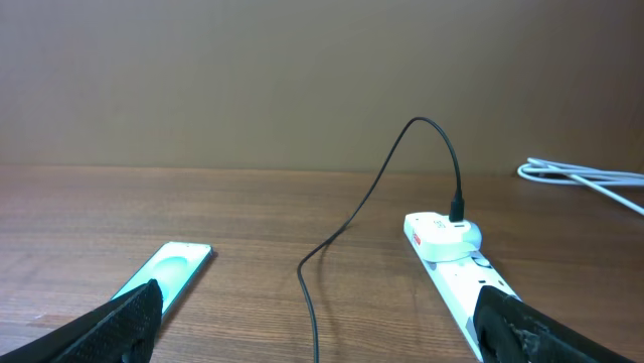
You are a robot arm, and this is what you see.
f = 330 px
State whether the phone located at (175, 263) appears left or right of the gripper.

left

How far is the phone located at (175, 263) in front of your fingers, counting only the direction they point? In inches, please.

9.3 in

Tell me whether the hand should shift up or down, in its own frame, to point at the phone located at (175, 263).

down

